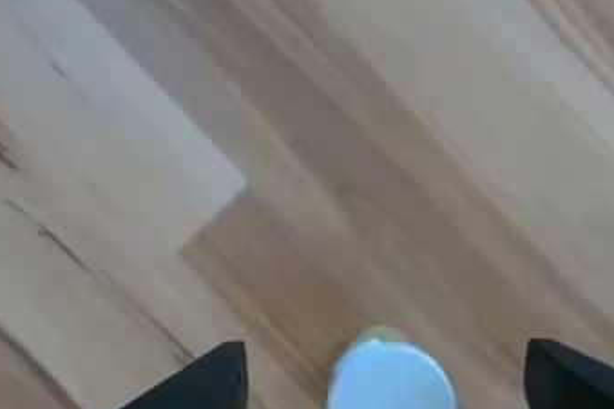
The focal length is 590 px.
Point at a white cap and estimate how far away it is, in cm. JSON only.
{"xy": [390, 397], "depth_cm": 11.9}
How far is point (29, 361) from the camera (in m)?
0.18
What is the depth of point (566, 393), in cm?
8.9
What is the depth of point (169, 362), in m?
0.18
